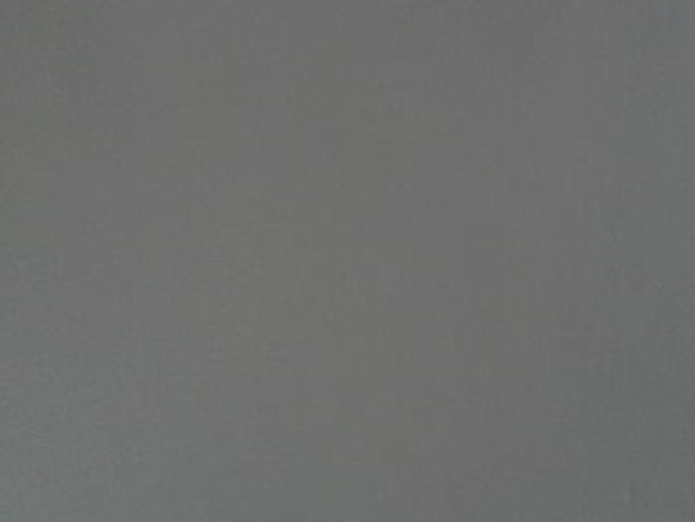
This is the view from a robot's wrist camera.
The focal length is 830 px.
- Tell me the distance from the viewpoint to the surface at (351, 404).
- 34.8cm
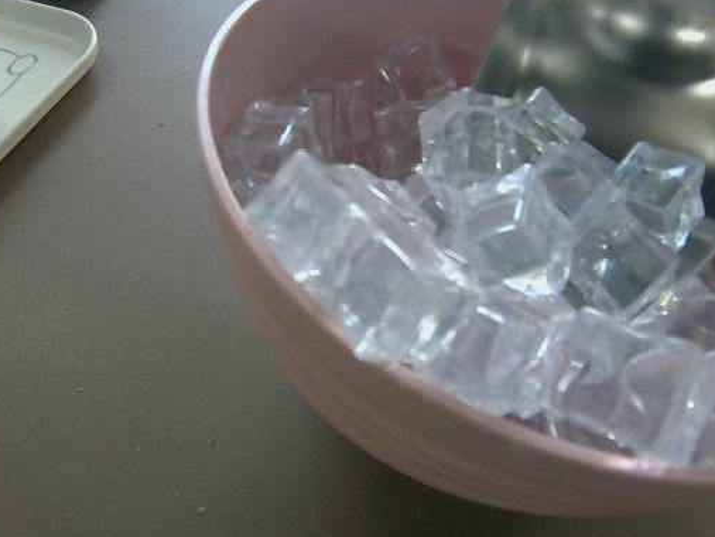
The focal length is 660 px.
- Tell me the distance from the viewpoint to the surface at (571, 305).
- 15.8cm
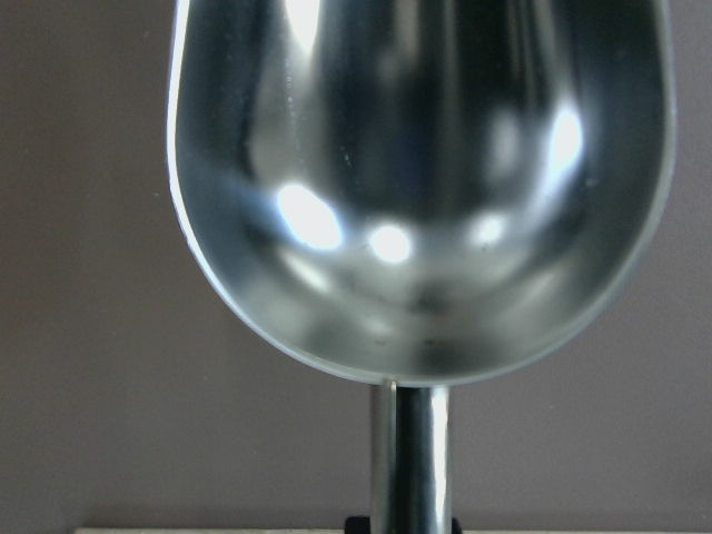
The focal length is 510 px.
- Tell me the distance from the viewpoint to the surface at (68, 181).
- 21.2cm
